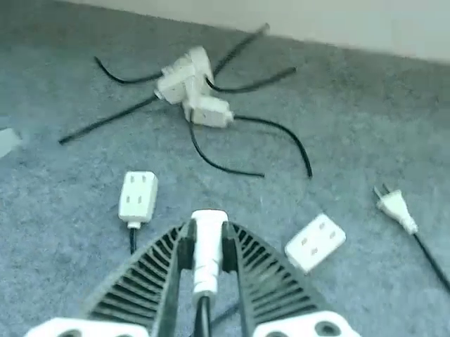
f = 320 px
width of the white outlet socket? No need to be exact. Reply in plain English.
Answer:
3 cm, roughly.
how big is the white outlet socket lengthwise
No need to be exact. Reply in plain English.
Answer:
It's about 6 cm long.
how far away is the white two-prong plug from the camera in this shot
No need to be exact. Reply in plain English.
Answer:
Roughly 12 cm from the viewpoint.
